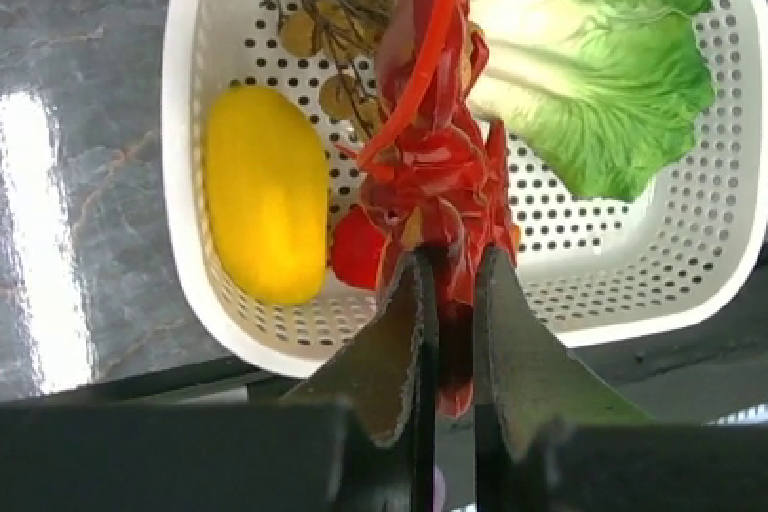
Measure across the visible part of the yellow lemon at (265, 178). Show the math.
True size ≈ 11.2 cm
Endpoints: (265, 88), (265, 303)
Size in the image = 303 − 88 = 215 px
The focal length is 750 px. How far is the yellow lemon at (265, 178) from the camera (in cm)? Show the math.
Depth = focal length × true size ÷ size in the image = 750 × 11.2 ÷ 215 = 39.1 cm
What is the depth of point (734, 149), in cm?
49.0
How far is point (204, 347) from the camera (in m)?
0.423
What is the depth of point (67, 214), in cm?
38.9
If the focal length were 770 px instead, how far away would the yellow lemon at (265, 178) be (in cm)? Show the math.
Depth = focal length × true size ÷ size in the image = 770 × 11.2 ÷ 215 = 40.1 cm
